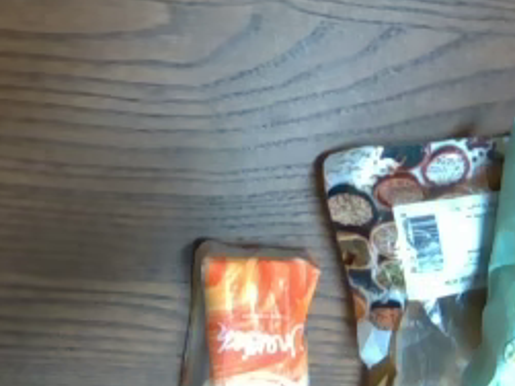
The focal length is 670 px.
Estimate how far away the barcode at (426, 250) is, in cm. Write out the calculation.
True span ~ 2.3 cm
Edges: (419, 217), (431, 271)
Span in pixels = sqrt((431 - 419)**2 + (271 - 217)**2) = 55 px
Distance from the camera = focal length * true span / span in pixels = 670 * 2.3 / 55 = 28.0 cm
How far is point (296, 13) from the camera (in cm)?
28.9
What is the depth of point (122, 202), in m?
0.295
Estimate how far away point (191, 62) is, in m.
0.289
